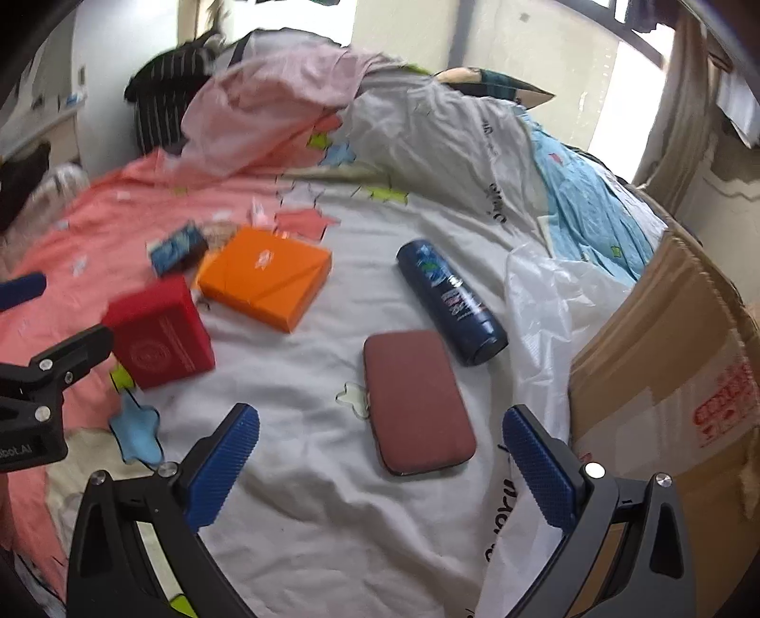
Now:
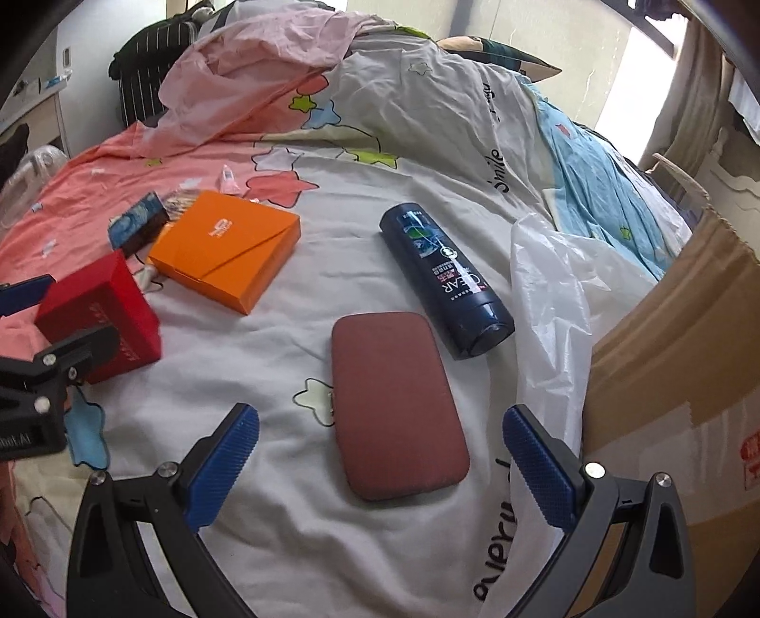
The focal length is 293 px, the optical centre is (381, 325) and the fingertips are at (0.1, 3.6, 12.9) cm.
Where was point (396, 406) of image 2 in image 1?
[417, 402]
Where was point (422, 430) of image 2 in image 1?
[438, 420]
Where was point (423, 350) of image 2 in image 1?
[437, 360]
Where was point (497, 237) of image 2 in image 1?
[495, 265]
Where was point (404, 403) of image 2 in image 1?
[423, 400]
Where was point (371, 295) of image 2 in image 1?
[392, 317]
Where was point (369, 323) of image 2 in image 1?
[392, 339]
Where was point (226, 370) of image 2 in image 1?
[276, 377]
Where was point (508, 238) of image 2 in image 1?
[503, 267]
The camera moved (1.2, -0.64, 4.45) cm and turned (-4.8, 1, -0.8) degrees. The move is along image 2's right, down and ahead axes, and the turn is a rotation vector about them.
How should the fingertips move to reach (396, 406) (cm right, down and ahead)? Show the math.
Match in image 1: (417, 402)
Lens distortion: small
Without the rotation = (417, 402) rotated by (4.8, -1, 0.8) degrees = (410, 377)
Parallax in y = 377 - 406 = -29 px
Pixels from centre = 377 - 325 = 52 px
Depth = (focal length · move down - pixels from centre · move ahead) / parallax = (293 · (-0.64) - 52 · 4.45) / (-29) = (-187.52 - 231.4) / (-29) = -418.92 / (-29) = 14.4 cm
Right of the camera = (x - centre x) · depth / focal length = (396 - 381) · 14.4 / 293 = 0.7 cm
Down from the camera = (y - centre y) · depth / focal length = (406 - 325) · 14.4 / 293 = 4.0 cm
Offset = (right, down, depth) - fingertips = (0.7, 4.0, 14.4) - (0.1, 3.6, 12.9) = (0.6, 0.4, 1.5) cm
Is that point where the fingertips would close? maybe
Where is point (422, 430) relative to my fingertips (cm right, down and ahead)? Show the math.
Match in image 1: (438, 420)
Lens distortion: small
Without the rotation = (438, 420) rotated by (4.8, -1, 0.8) degrees = (430, 394)
Parallax in y = 394 - 430 = -36 px
Pixels from centre = 394 - 325 = 69 px
Depth = (focal length · move down - pixels from centre · move ahead) / parallax = (293 · (-0.64) - 69 · 4.45) / (-36) = (-187.52 - 307.05) / (-36) = -494.57 / (-36) = 13.7 cm
Right of the camera ≈ 2.1 cm
Down from the camera ≈ 5.2 cm
Offset = (right, down, depth) - fingertips = (2.1, 5.2, 13.7) - (0.1, 3.6, 12.9) = (2.0, 1.6, 0.8) cm
Is that point where the fingertips would close? maybe
